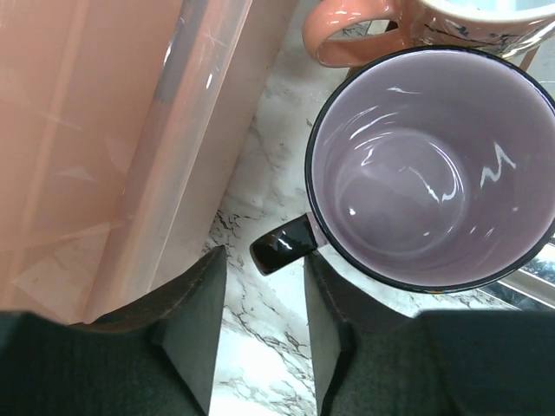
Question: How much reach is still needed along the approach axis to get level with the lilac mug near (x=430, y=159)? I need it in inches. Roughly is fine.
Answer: 2 inches

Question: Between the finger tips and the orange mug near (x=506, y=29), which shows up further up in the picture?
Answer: The orange mug near (x=506, y=29)

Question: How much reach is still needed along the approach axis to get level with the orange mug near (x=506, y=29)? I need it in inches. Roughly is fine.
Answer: 1 inch

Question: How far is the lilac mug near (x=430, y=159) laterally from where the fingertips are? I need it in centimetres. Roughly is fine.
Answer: Right: 8 centimetres

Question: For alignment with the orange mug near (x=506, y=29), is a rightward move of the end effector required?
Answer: Yes

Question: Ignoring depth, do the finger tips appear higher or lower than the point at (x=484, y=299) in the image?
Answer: Higher

